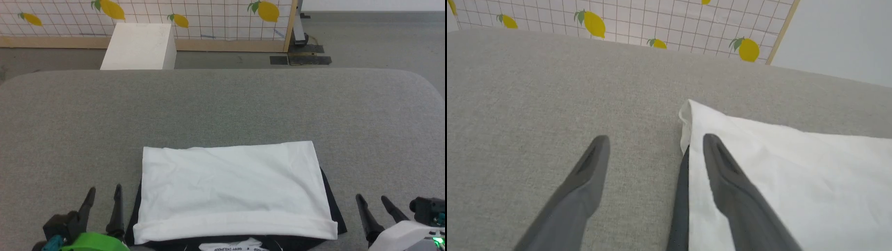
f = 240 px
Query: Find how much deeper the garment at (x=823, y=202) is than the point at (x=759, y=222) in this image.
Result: 13.9 centimeters
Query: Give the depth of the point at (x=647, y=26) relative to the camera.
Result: 83.0 centimeters
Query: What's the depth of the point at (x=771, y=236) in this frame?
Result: 6.7 centimeters
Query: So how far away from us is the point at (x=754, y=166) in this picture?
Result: 21.5 centimeters
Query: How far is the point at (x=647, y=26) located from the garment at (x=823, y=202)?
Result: 76.8 centimeters
